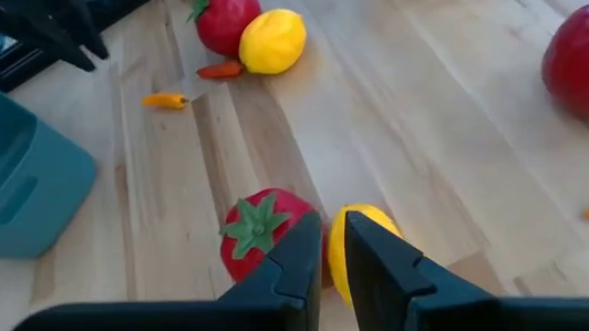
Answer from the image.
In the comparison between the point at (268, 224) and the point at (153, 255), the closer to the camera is the point at (268, 224).
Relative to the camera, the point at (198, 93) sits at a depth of 379 mm.
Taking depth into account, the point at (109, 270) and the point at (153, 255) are 49 mm apart.
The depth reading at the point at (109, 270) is 326 mm.
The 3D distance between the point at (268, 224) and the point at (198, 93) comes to 216 mm.
